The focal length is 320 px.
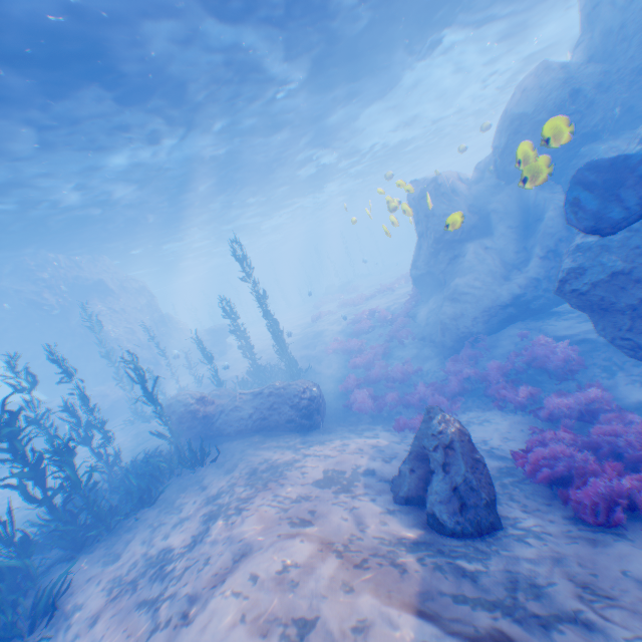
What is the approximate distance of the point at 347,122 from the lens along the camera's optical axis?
22.1m

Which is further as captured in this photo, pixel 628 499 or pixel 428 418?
pixel 428 418

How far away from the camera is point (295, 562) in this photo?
15.1 ft

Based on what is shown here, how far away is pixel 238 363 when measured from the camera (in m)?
25.0

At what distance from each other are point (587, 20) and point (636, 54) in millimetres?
2729

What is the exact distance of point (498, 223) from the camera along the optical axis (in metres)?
15.5

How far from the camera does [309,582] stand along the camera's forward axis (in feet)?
13.6

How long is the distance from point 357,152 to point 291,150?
9.47 metres

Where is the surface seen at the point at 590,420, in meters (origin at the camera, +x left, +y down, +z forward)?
(-7.11, 2.64, 8.48)

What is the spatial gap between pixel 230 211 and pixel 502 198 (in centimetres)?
2423

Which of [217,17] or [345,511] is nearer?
[345,511]

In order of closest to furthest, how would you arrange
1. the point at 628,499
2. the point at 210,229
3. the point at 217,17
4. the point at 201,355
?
the point at 628,499 < the point at 217,17 < the point at 201,355 < the point at 210,229

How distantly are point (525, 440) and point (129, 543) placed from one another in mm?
10454

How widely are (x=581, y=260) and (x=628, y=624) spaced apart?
8.70m

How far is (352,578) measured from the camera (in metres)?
4.19

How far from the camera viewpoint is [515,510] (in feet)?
19.8

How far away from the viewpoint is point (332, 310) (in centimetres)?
3178

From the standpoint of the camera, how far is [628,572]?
3959 millimetres

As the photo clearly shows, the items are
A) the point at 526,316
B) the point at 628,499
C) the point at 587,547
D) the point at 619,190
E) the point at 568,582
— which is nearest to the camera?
the point at 568,582

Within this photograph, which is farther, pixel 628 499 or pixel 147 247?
pixel 147 247

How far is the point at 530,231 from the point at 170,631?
684 inches

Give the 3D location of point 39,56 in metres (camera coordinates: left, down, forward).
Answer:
(7.84, -7.37, 8.95)

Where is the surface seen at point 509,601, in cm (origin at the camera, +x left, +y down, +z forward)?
(-214, 319, 365)
